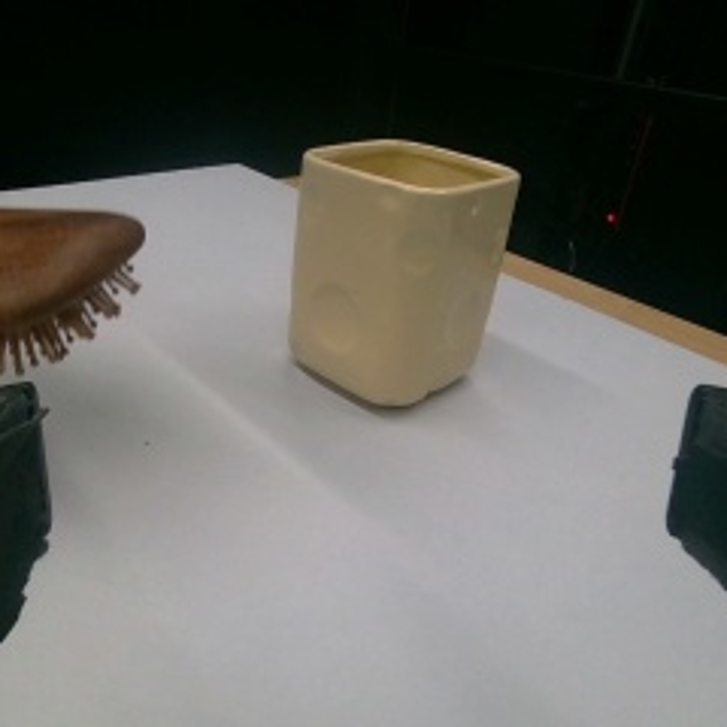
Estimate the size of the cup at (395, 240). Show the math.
Physical size ~ 13.5 cm
Endpoints: (359, 397), (418, 143)
Apparent size = sqrt((418 - 359)**2 + (397 - 143)**2) = 261 px
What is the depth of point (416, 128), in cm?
164.7
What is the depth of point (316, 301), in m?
0.313
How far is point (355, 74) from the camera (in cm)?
142.1
